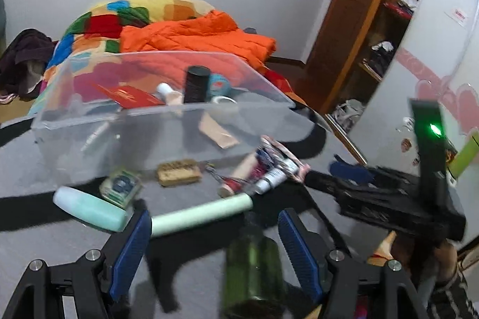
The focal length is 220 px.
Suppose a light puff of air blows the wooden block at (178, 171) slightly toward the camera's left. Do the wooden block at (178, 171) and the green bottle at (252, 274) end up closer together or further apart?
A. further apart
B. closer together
A.
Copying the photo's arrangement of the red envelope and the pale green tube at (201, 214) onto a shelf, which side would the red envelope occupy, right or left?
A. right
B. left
B.
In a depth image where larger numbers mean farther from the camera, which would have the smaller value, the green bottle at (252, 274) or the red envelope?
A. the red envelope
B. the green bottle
B.
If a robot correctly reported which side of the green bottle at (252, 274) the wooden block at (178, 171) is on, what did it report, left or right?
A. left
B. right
A.
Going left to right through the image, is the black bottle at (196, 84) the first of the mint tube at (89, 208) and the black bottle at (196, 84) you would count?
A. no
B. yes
A.
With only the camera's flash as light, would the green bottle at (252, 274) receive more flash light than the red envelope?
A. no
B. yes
B.
